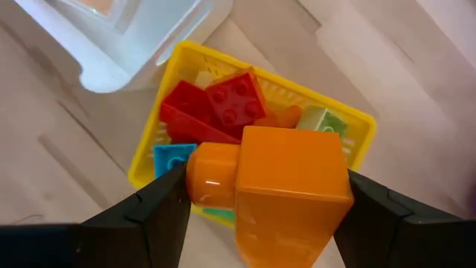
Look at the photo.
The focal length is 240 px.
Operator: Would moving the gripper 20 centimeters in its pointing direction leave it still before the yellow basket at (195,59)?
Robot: no
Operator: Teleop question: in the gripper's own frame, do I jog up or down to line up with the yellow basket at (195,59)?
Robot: up
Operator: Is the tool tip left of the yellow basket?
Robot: no
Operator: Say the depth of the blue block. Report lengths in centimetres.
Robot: 17.4 centimeters
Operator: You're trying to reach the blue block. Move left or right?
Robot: left
